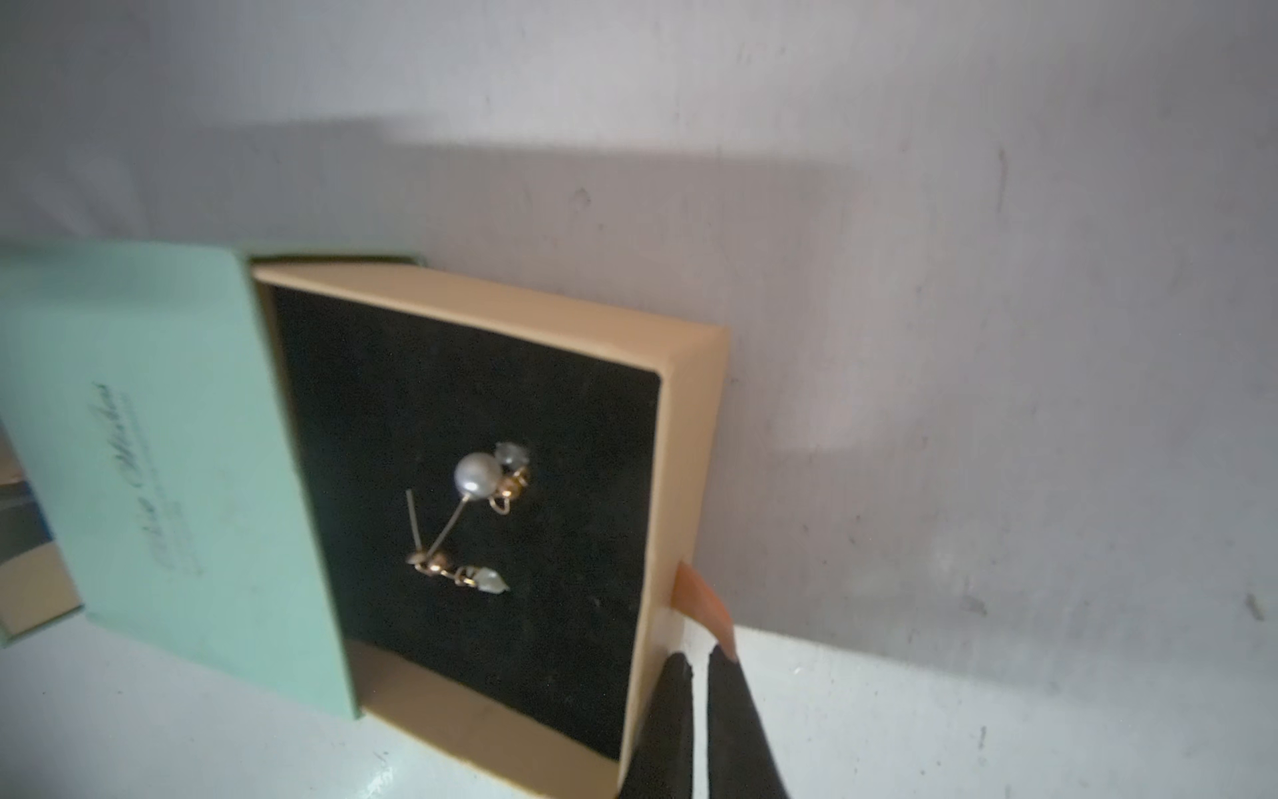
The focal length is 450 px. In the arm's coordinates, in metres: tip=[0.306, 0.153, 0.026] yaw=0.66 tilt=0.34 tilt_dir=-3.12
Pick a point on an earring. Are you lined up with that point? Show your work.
Earring: pixel (490, 478)
Where the gripper would land: (688, 625)
Gap right in the image: about -0.041 m
Gap up in the image: about 0.035 m
Image right, in the arm's axes = (cos(yaw), sin(yaw)) = (cos(0.66), sin(0.66)) = (0.790, 0.613)
Image up, in the arm's axes = (-sin(yaw), cos(yaw)) = (-0.613, 0.790)
Move = gap right * image right + gap up * image up = -0.041 * (0.790, 0.613) + 0.035 * (-0.613, 0.790) = (-0.054, 0.003) m
Target = tip + move = (0.306, 0.153) + (-0.054, 0.003) = (0.252, 0.156) m
Length of the move = sqrt((-0.054)^2 + 0.003^2) = 0.054 m
Lined up (within 0.02 m)? 0.054 >= 0.02, so no
